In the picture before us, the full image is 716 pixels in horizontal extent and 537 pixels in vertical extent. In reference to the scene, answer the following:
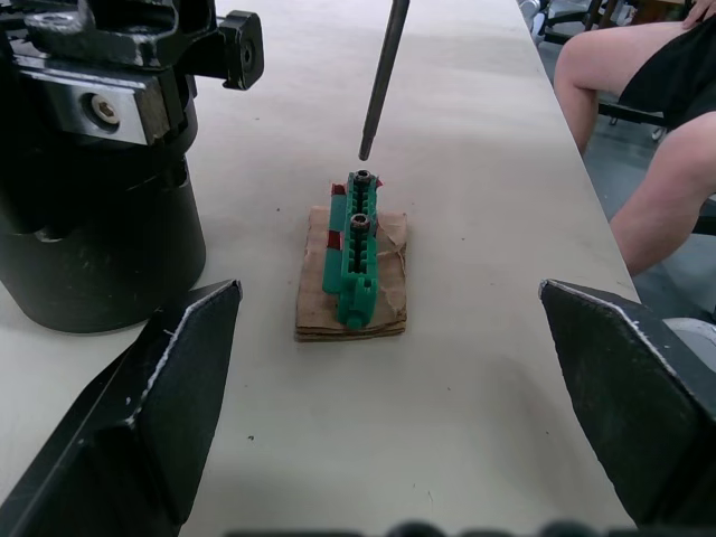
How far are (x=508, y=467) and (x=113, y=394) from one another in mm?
74

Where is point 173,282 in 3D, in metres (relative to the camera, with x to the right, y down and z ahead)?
(-0.045, 0.004, 0.111)

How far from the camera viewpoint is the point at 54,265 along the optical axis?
3.50 inches

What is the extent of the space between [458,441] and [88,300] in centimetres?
8.5

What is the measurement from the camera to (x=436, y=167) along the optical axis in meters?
0.17

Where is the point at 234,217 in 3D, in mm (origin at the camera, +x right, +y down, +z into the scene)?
(-38, -15, 138)

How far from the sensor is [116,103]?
0.07 meters

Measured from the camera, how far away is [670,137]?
670 mm

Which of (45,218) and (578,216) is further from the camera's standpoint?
(578,216)

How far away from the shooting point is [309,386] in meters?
0.10

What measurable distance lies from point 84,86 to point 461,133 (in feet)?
0.51

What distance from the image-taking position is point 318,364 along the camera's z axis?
103 millimetres

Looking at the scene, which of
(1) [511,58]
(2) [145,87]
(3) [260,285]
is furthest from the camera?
(1) [511,58]

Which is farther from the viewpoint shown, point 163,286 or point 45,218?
point 163,286

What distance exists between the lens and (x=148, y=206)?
0.09 meters

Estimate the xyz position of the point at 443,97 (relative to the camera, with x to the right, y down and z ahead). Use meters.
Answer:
(0.042, -0.082, 0.216)

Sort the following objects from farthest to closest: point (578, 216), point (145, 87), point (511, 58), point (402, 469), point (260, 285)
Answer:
point (511, 58) → point (578, 216) → point (260, 285) → point (402, 469) → point (145, 87)

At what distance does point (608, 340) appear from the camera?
7.4 centimetres

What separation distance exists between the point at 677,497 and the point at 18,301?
5.14 inches

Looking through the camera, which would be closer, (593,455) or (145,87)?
(145,87)

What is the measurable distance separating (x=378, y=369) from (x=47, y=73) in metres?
0.08

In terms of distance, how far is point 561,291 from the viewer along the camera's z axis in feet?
0.29

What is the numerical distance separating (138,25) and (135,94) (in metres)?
0.01
